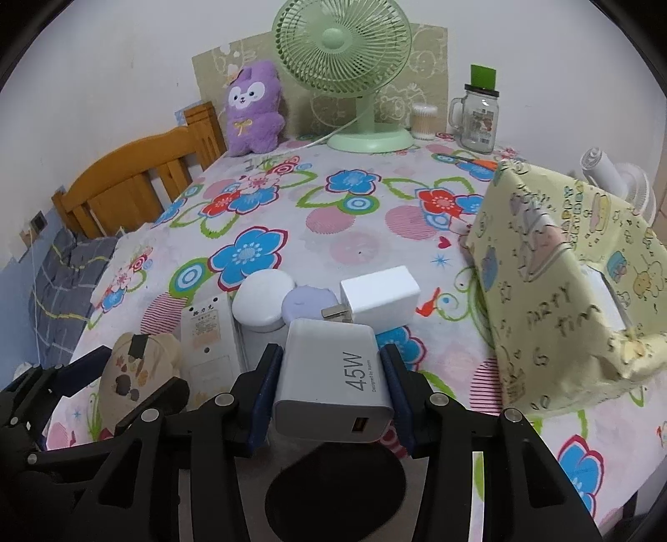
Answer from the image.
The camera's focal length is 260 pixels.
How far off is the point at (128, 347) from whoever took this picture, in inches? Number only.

5.2

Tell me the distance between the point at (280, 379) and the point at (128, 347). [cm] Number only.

12.6

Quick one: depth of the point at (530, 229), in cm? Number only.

10.1

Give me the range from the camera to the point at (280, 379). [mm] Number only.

92

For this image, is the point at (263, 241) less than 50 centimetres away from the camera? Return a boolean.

true

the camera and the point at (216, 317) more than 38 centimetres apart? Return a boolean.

false

